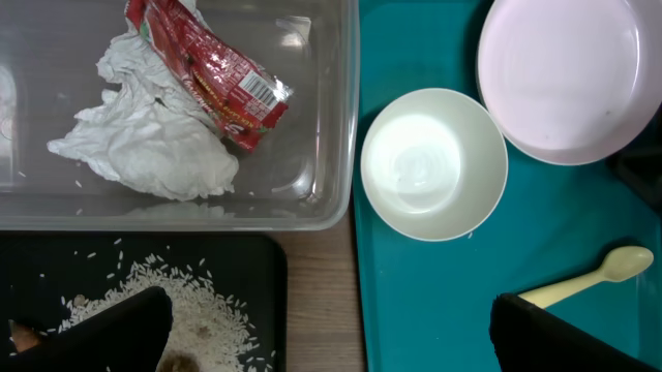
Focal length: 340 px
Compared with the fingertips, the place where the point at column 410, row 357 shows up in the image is lower.
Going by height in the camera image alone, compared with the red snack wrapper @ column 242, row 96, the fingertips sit lower.
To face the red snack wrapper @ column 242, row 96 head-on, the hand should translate 7.0 centimetres to the left and 2.1 centimetres up.
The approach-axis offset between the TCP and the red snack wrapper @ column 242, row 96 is 19.5 centimetres.
